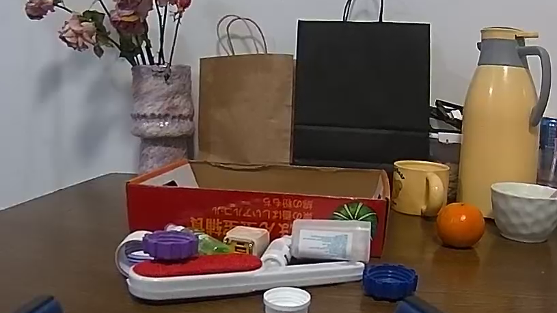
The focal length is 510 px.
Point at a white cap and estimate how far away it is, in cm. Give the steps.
Pixel: (286, 305)
Edge pixels: (263, 304), (309, 304)
Apparent size = 309 - 263 = 46 px
Actual size ≈ 4.0 cm
Distance = focal length × actual size / apparent size = 510 × 4.0 / 46 = 44.3 cm
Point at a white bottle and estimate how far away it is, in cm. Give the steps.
Pixel: (329, 240)
Edge pixels: (291, 240), (370, 242)
Apparent size = √((370 - 291)² + (242 - 240)²) = 79 px
Actual size ≈ 8.4 cm
Distance = focal length × actual size / apparent size = 510 × 8.4 / 79 = 54.2 cm
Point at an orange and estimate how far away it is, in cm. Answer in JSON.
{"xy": [460, 225], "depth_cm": 59.7}
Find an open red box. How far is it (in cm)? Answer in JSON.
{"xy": [257, 208], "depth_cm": 61.1}
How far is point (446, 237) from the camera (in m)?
0.610
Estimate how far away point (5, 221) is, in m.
0.725
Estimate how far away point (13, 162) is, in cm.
128.9
